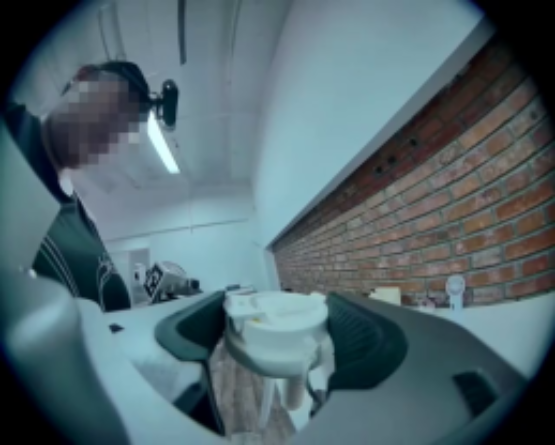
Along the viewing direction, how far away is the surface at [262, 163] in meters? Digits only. 1.78
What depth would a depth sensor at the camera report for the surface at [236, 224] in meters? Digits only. 2.60
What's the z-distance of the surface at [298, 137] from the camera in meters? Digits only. 0.81
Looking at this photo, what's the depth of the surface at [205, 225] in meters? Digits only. 2.42
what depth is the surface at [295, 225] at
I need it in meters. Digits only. 1.41
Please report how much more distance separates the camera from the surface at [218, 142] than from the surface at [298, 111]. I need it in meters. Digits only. 1.13
